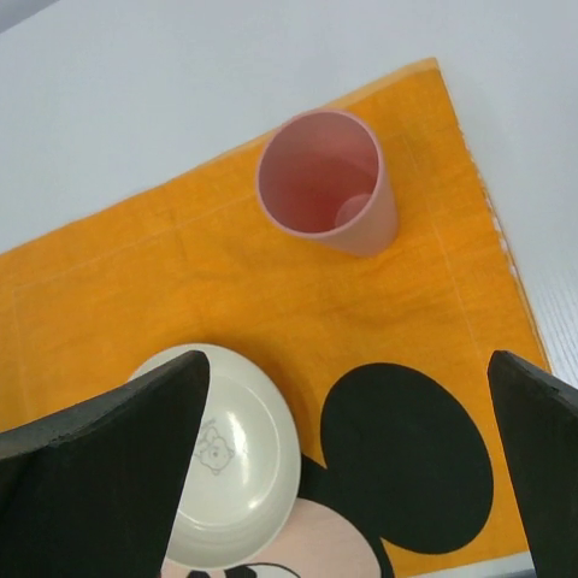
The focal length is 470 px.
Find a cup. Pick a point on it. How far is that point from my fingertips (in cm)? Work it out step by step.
Where the fingertips would meet: pixel (346, 357), depth ≈ 14.9 cm
Cup: pixel (325, 192), depth ≈ 39.6 cm
Forward = object depth - fingertip depth = 39.6 - 14.9 = 24.7 cm
Right of the fingertips ≈ -2.4 cm
Down from the fingertips ≈ -10.5 cm
Straight-line distance = sqrt(forward^2 + right^2 + down^2) = sqrt(24.7^2 + (-2.4)^2 + (-10.5)^2) = 26.9 cm
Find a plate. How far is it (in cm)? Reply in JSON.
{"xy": [240, 493], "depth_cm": 42.8}
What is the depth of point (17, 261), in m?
0.528
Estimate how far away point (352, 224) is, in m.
0.297
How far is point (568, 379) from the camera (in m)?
0.371
